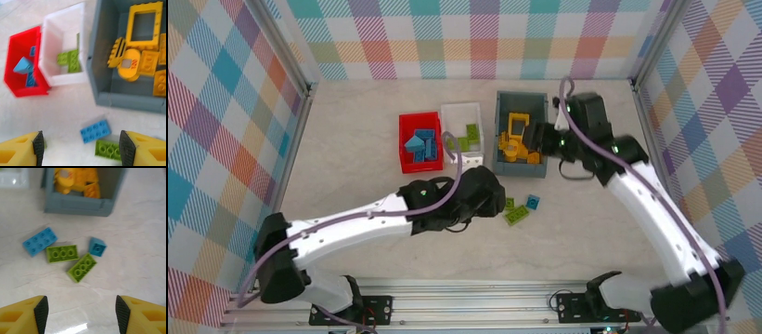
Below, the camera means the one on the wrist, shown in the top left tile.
**Question:** What distance separates the white bin located at (72, 77) from the camera? Tell me briefly.
**Answer:** Depth: 376 millimeters.

**Question:** Give me the direct distance from the white bin located at (72, 77) to the spot at (53, 39). Tell me briefly.
**Answer:** About 131 millimeters, straight-line.

**Question:** Report the depth value at the spot at (114, 37). Tell me briefly.
**Answer:** Roughly 370 millimeters from the viewpoint.

